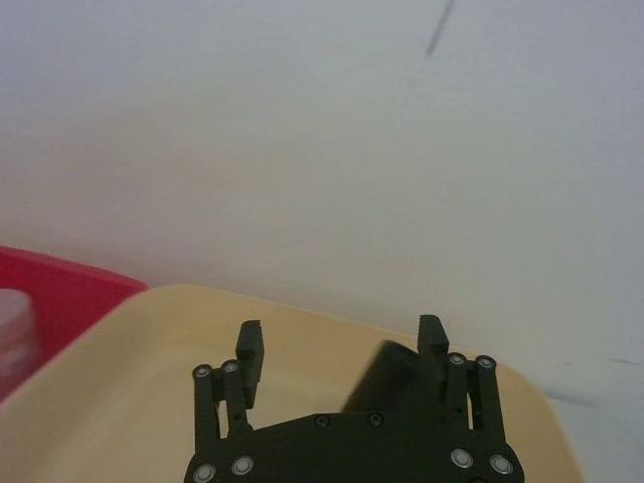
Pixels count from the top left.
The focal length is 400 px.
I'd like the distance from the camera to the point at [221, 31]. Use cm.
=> 34.0cm
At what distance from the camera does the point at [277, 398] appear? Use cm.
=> 35.5cm
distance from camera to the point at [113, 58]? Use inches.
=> 14.8in
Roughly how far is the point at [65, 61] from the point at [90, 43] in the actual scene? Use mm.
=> 37mm
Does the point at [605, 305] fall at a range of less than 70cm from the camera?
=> Yes
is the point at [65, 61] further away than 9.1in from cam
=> Yes
